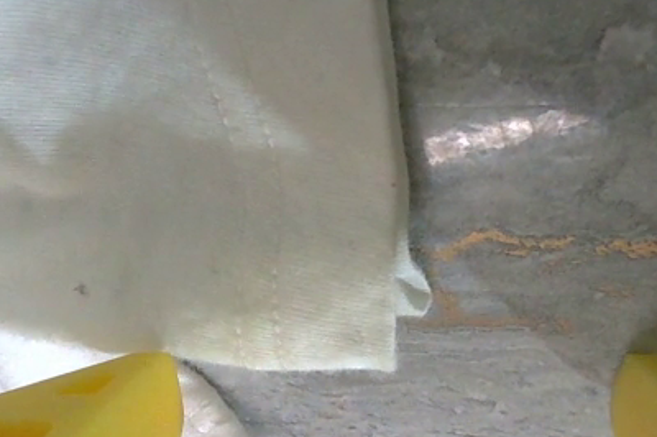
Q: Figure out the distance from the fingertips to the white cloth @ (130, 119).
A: Around 53 millimeters, I'd say.
